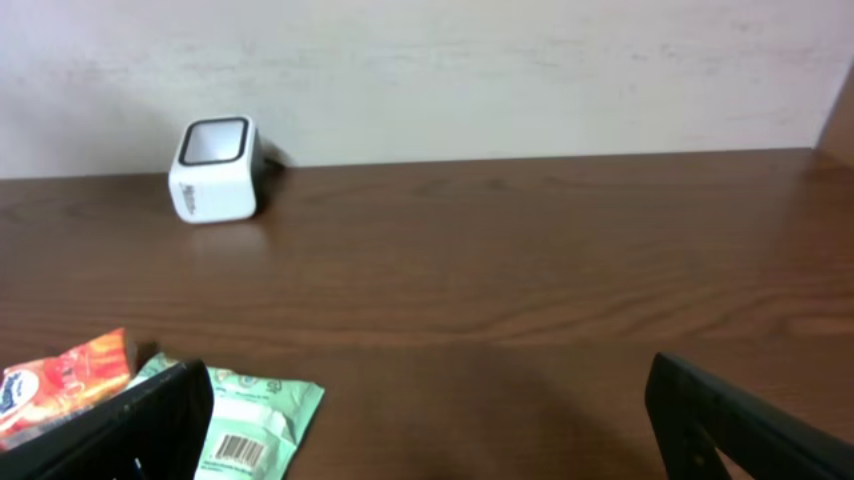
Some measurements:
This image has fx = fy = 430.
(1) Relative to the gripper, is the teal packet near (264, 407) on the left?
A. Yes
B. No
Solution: A
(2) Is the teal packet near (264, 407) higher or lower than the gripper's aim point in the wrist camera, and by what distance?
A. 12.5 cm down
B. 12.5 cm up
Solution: A
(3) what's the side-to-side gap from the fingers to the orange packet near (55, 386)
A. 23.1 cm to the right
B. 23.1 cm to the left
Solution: B
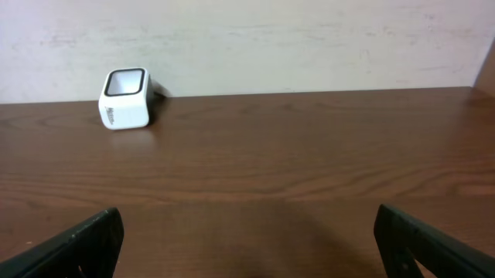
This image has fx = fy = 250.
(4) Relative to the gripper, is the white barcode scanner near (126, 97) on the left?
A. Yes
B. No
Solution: A
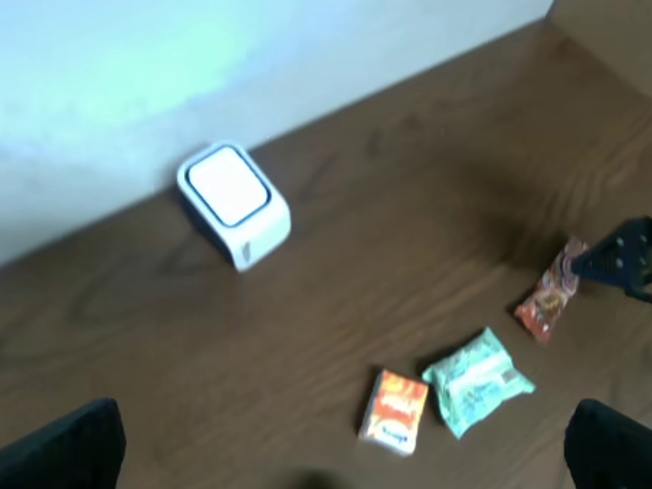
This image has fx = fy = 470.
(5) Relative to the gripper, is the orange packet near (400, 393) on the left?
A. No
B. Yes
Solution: A
